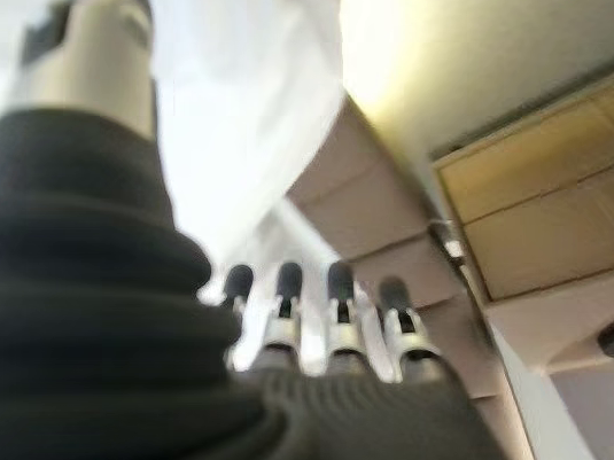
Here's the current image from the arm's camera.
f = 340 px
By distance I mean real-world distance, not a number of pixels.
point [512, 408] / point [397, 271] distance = 379 millimetres
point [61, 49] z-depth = 66 millimetres
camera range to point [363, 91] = 577 millimetres
